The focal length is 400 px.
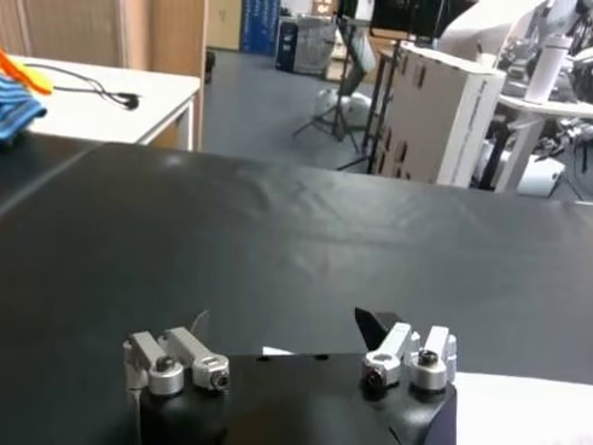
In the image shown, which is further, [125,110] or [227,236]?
[125,110]

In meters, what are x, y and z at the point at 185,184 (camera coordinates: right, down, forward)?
(-0.140, -0.048, 0.489)

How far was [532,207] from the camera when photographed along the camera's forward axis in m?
0.569

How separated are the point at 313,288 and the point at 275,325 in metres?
0.059

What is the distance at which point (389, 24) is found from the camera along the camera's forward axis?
2024 millimetres

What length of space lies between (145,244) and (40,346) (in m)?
0.134

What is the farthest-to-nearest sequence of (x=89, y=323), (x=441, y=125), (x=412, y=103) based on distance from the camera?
1. (x=412, y=103)
2. (x=441, y=125)
3. (x=89, y=323)

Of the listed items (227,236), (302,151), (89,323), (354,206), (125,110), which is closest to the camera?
(89,323)

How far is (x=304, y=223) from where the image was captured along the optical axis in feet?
1.460

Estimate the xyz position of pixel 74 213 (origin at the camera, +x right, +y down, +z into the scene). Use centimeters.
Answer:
(-23.2, -0.9, 39.7)

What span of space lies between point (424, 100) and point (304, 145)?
69.72 inches

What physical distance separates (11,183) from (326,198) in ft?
1.228

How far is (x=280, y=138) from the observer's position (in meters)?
3.277

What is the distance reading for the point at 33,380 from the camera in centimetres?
23.0

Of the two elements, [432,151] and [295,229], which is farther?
[432,151]

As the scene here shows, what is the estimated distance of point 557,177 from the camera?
8.916 ft

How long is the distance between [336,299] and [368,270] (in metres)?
0.058

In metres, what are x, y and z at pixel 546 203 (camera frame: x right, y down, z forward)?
(0.356, -0.027, 0.589)

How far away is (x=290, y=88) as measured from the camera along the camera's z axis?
5038mm

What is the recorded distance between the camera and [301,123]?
12.289 feet

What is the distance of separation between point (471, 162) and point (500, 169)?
162.8 cm

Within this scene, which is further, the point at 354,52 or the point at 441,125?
the point at 354,52

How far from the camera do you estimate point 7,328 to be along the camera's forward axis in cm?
26.0
